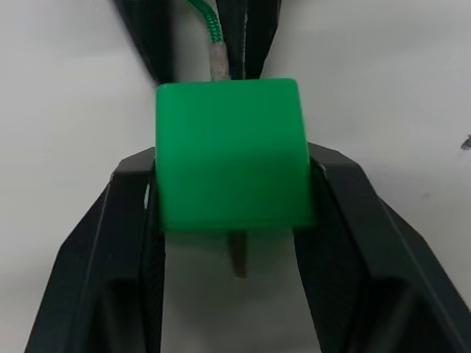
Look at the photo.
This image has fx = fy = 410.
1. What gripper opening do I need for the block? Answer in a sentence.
The estimated width of the block is 0.028 metres.
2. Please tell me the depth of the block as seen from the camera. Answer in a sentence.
In this image, the depth of the block is roughly 0.075 metres.
